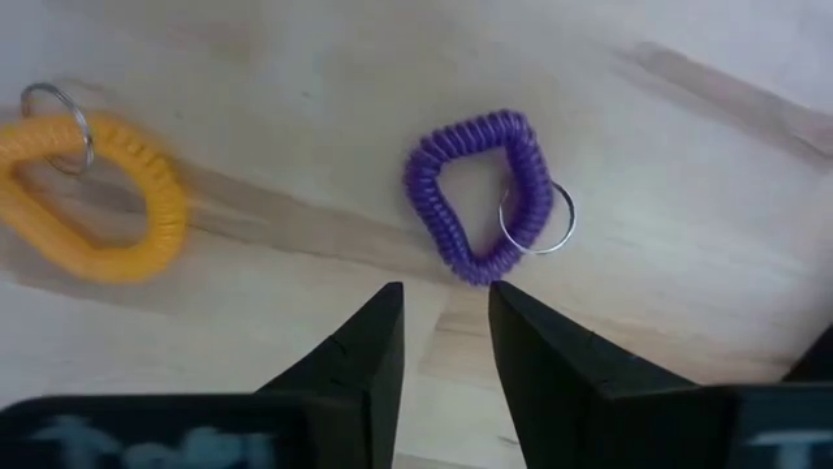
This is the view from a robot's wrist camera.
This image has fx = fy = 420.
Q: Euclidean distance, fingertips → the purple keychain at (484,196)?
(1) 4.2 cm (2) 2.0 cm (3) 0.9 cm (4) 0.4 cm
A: (1) 4.2 cm
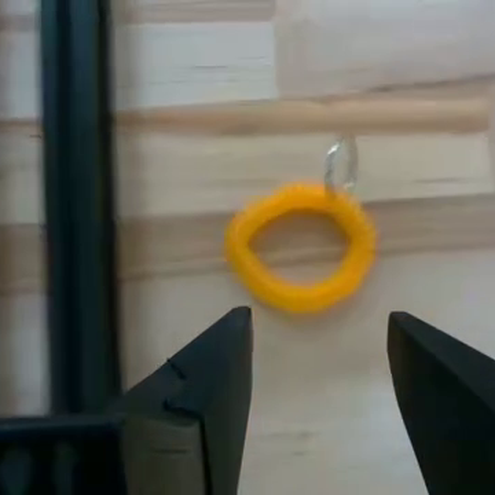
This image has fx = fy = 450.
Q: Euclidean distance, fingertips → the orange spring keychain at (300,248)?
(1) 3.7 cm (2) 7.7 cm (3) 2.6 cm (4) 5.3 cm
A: (2) 7.7 cm
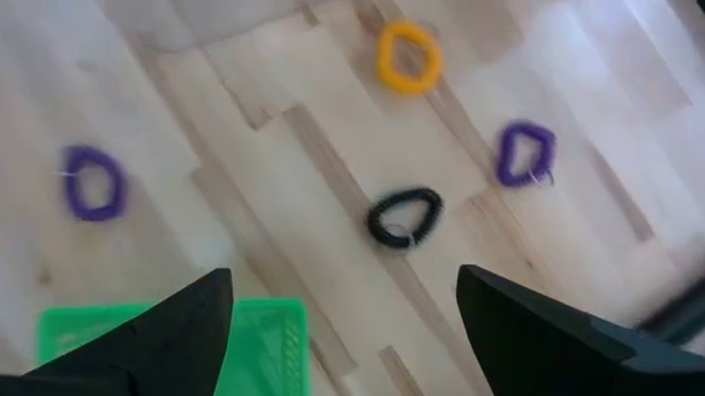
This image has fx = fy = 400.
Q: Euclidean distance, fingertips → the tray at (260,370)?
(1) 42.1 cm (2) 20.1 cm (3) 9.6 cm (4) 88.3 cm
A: (2) 20.1 cm
